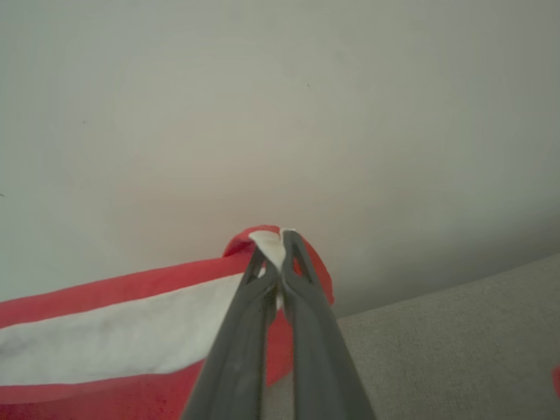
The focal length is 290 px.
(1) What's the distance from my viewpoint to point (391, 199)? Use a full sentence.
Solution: Relative to the camera, point (391, 199) sits at a depth of 294 mm.
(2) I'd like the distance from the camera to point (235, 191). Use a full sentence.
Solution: Point (235, 191) is at a depth of 306 mm.
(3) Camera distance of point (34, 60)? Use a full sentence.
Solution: Point (34, 60) has a depth from the camera of 250 mm.
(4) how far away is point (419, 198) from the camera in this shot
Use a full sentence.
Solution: The camera sees point (419, 198) at a depth of 290 mm.
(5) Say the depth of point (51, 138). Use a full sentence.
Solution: From the viewpoint of this photo, point (51, 138) is 291 mm away.
